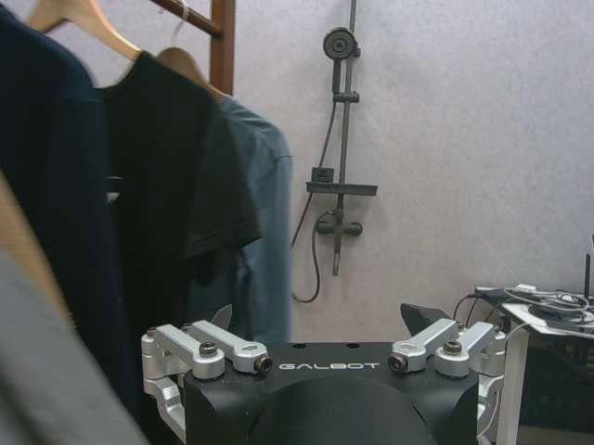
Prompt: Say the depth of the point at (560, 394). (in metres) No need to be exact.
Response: From where the picture was taken, the point at (560, 394) is about 1.3 m away.

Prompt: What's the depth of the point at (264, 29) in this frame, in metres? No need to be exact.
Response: In camera coordinates, the point at (264, 29) has a depth of 1.5 m.

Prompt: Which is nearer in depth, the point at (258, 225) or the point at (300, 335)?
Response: Of the point at (258, 225) and the point at (300, 335), the shallower in depth is the point at (258, 225).

